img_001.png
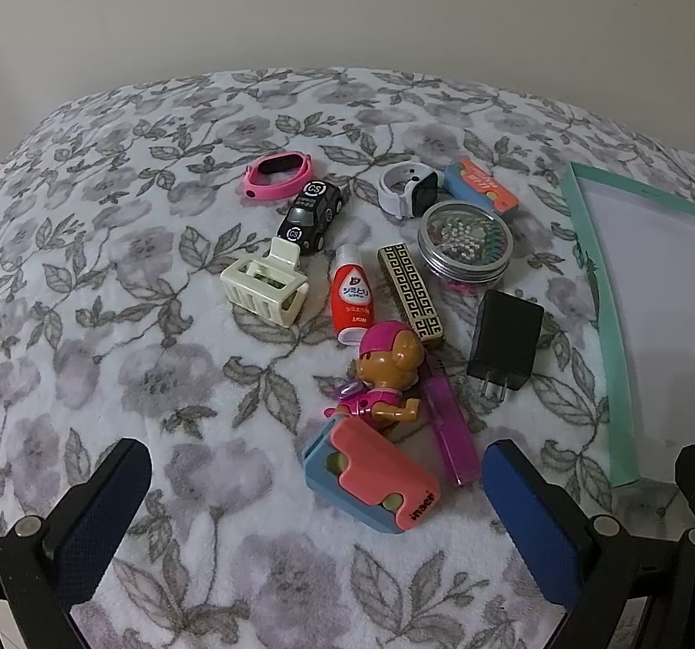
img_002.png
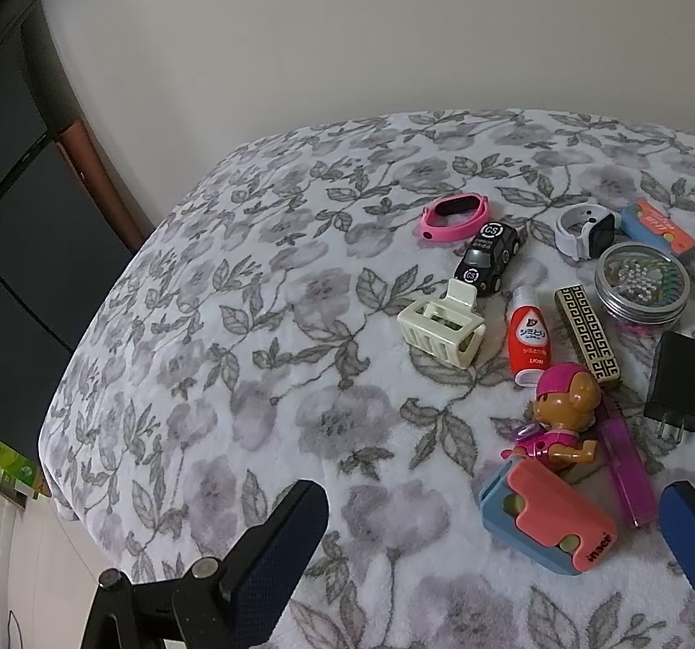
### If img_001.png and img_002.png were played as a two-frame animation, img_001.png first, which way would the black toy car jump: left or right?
Right.

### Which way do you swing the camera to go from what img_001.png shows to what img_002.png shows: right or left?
Left.

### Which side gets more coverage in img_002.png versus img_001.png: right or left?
Left.

